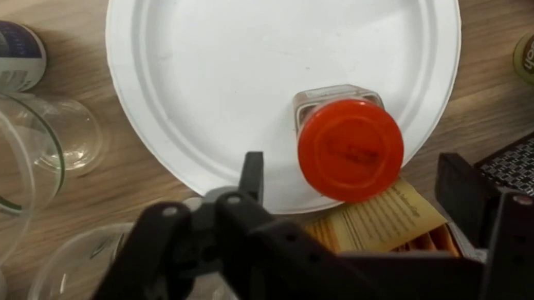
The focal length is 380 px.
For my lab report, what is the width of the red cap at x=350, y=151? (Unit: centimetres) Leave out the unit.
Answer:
4.3
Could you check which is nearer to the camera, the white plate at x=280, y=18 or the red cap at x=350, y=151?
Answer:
red cap
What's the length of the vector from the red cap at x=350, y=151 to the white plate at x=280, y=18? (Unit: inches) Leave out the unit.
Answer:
5.1
